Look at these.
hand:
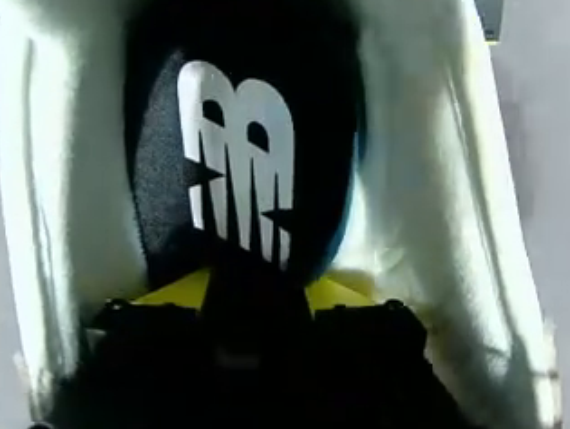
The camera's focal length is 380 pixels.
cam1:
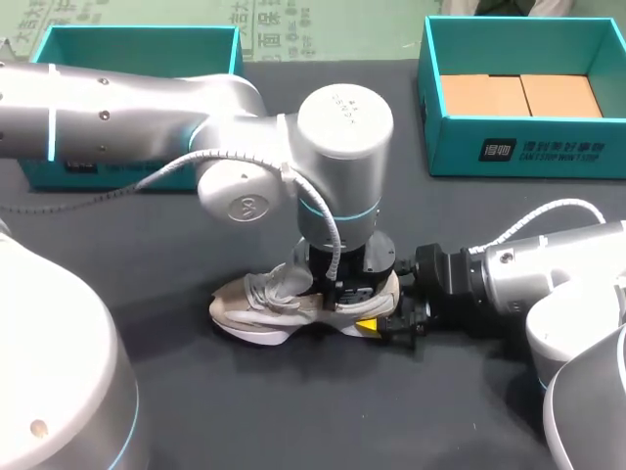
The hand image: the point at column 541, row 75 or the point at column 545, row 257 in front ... the point at column 541, row 75
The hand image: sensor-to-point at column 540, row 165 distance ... 5.4 in
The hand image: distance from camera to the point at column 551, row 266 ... 5.9 in
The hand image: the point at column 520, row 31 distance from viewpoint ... 4.8 in
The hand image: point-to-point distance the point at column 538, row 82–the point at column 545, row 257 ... 3.1 in
